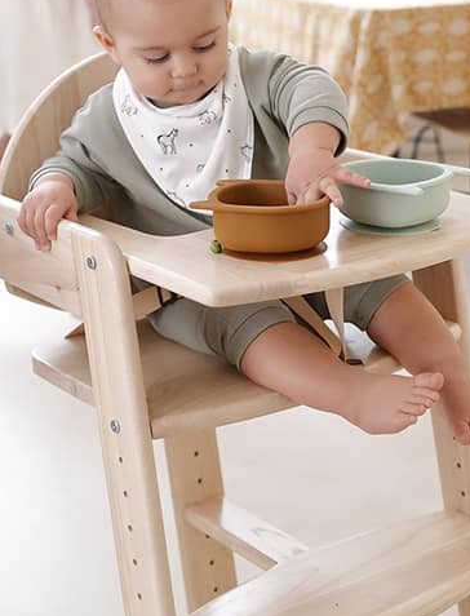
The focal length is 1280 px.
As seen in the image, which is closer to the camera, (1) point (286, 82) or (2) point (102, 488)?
(1) point (286, 82)

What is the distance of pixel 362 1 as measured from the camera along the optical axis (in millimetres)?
2916

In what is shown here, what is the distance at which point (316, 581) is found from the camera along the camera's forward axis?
1.33 m

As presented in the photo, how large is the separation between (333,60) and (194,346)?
1630 millimetres

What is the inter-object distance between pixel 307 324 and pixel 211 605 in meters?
0.30

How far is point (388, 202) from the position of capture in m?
1.17

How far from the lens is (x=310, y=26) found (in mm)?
2991

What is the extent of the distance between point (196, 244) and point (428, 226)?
21cm

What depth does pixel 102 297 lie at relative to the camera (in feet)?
3.74

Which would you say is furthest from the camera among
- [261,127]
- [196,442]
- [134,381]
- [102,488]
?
[102,488]

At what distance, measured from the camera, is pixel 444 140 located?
463 cm

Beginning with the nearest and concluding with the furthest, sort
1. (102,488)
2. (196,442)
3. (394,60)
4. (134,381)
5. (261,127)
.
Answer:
(134,381), (261,127), (196,442), (102,488), (394,60)

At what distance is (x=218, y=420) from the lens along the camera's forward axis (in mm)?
1210

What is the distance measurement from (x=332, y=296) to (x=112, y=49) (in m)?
0.36

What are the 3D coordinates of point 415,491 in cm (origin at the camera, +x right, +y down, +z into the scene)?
(30, 30, 214)

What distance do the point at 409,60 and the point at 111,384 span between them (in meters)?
1.84

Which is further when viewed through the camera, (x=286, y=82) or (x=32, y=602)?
(x=32, y=602)

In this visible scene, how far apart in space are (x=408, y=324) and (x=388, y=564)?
25cm

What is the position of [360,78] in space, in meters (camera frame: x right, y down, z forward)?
(0.28, -0.51, 2.84)

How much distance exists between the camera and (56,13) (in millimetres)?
2916

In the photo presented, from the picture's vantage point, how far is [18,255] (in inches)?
50.8

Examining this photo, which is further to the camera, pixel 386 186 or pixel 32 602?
pixel 32 602

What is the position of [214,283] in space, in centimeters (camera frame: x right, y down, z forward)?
(-2, -2, 105)
